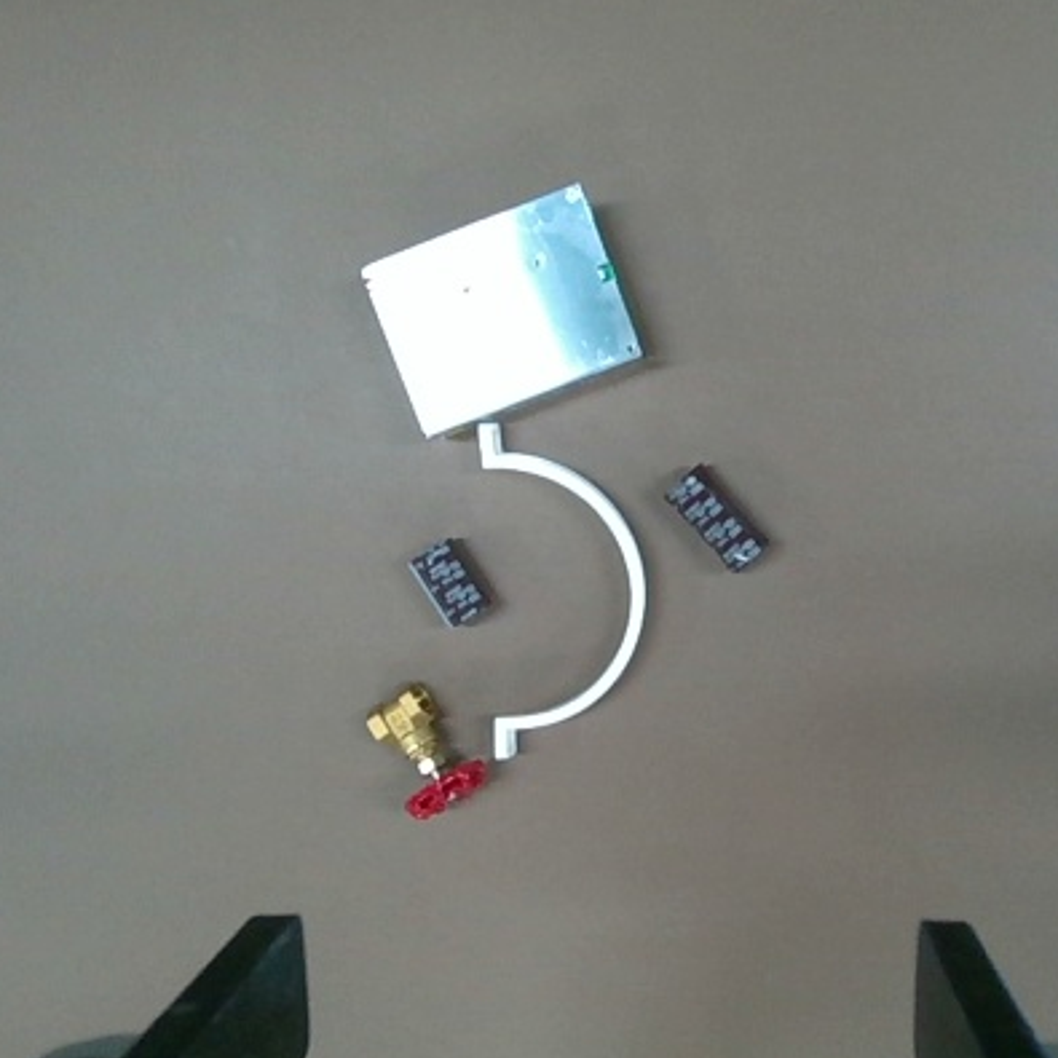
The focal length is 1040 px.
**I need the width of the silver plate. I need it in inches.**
5.1 inches.

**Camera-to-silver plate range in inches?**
22.4 inches.

